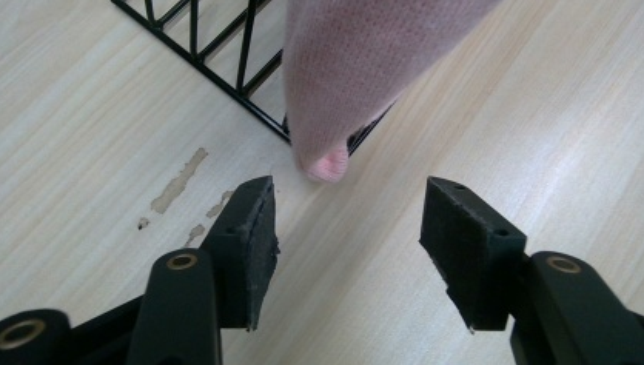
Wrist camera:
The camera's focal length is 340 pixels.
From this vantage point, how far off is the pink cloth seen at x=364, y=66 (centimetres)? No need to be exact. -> Approximately 8 centimetres.
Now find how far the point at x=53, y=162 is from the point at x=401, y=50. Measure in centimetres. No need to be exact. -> The distance is about 18 centimetres.
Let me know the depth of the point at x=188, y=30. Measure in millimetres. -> 187 millimetres or so.
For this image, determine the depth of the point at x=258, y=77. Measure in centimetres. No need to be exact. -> Maybe 18 centimetres.
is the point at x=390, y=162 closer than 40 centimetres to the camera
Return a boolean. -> True
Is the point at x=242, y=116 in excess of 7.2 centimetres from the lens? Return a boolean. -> True
